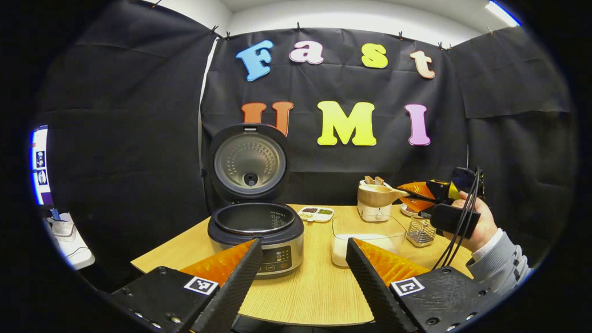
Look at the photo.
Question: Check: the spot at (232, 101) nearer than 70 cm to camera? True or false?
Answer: False

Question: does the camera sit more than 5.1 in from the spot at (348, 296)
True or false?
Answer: True

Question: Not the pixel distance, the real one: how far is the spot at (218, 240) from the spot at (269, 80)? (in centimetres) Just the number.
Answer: 98.5

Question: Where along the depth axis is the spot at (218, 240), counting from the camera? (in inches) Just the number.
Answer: 12.1

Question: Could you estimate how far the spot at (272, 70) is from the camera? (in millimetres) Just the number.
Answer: 953

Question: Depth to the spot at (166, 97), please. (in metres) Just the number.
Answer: 0.734

